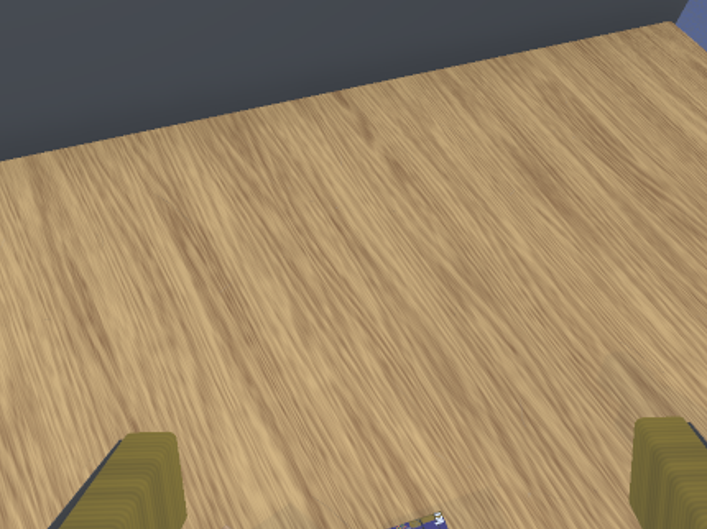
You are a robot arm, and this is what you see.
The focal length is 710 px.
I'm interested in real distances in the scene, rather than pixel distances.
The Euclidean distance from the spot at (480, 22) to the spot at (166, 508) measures 56.2 cm.
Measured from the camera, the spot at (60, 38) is 44.3 cm away.
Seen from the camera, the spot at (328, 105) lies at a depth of 57.5 cm.
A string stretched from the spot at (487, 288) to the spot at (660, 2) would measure 43.5 cm.
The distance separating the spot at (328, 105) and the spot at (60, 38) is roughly 20.2 cm.
